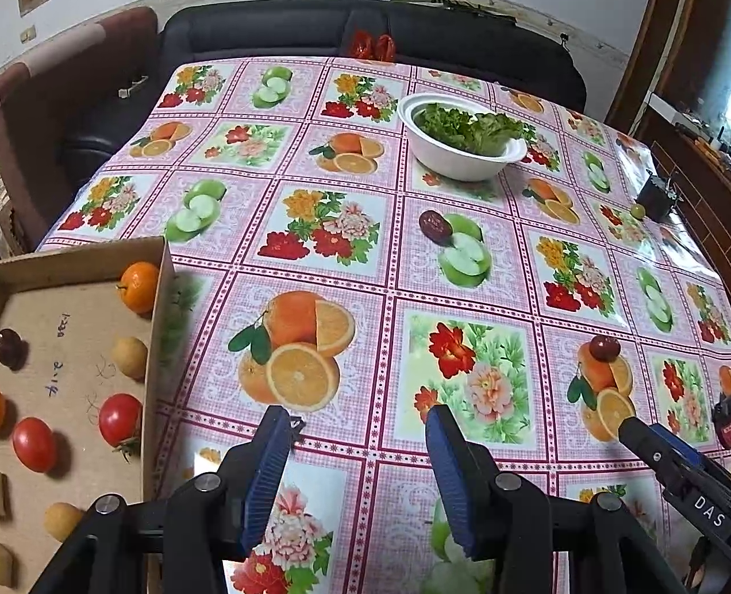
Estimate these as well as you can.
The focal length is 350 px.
So how far away from us is the point at (254, 257) in this picture? Give it in inches. It's 10.7 inches away.
Compute the norm of the vector from the point at (185, 500) to the point at (231, 178). Give it in inches. That's roughly 12.8 inches.
Out of the point at (185, 500) and the point at (229, 37), which one is the farther away? It's the point at (229, 37).
